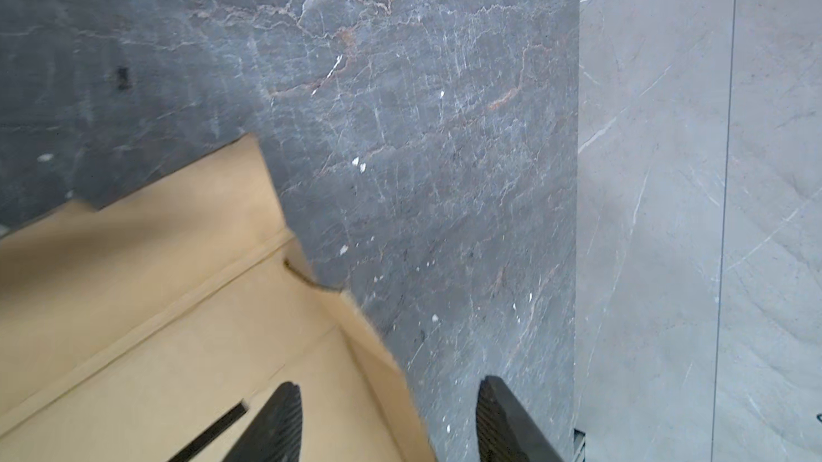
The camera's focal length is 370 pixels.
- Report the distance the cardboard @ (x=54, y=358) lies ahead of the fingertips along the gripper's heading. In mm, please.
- 31 mm
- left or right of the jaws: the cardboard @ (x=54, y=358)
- left
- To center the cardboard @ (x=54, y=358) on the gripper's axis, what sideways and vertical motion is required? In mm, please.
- left 121 mm, then down 22 mm
